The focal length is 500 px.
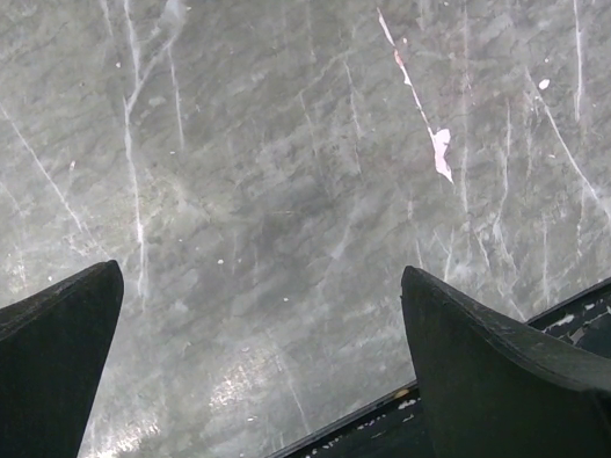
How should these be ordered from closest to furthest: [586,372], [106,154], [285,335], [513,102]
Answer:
[586,372] → [106,154] → [285,335] → [513,102]

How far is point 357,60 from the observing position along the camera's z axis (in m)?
0.302

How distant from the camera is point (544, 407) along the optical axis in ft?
0.236

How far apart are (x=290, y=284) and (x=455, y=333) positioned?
196mm

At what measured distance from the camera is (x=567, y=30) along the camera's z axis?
328mm

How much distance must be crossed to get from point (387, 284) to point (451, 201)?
6.6cm

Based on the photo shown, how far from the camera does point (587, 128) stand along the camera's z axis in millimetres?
333

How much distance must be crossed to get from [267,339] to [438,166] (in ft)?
0.488

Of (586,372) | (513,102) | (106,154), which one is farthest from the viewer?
(513,102)

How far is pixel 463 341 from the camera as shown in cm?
10.3

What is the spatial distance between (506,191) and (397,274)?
0.089 metres

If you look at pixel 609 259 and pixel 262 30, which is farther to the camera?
pixel 609 259

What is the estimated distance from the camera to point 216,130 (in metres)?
0.287

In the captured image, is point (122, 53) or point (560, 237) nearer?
point (122, 53)

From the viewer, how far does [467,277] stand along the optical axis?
12.58 inches

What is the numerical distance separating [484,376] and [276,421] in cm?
23.0

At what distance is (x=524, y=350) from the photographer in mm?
87

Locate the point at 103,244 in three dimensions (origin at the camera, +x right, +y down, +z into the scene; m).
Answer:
(-0.114, 0.009, 0.277)

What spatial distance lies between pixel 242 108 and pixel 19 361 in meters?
0.222

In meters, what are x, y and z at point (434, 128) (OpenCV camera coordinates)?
(0.079, -0.062, 0.313)

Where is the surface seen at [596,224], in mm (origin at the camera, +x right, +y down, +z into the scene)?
(190, -3, 336)

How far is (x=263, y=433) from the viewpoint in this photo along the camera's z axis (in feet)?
0.977

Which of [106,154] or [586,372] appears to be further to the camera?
[106,154]
